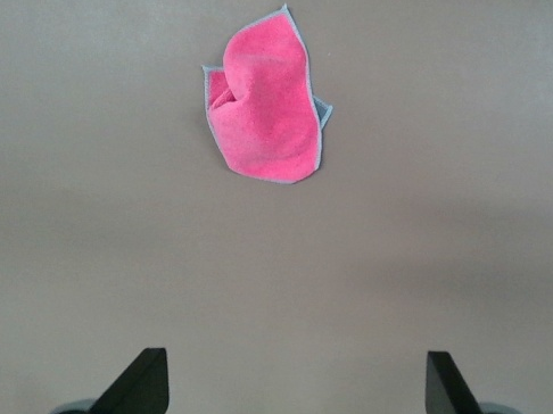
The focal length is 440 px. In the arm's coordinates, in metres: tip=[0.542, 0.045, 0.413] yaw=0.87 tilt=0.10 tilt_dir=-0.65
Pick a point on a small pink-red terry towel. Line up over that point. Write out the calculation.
Small pink-red terry towel: at (265, 117)
Going straight down, the gripper lands at: (317, 176)
Error right in the picture ≈ -0.059 m
Error up in the picture ≈ 0.077 m
Picture right, in the arm's axes = (cos(yaw), sin(yaw)) = (cos(0.87), sin(0.87)) = (0.645, 0.764)
Picture up, in the arm's axes = (-sin(yaw), cos(yaw)) = (-0.764, 0.645)
Move = error right * picture right + error up * picture up = -0.059 * (0.645, 0.764) + 0.077 * (-0.764, 0.645) = (-0.097, 0.005) m
Goal = tip + move = (0.542, 0.045) + (-0.097, 0.005) = (0.445, 0.050) m
Length of the move = sqrt((-0.097)^2 + 0.005^2) = 0.097 m
Lined up already (within 0.02 m)? 0.097 >= 0.02, so no
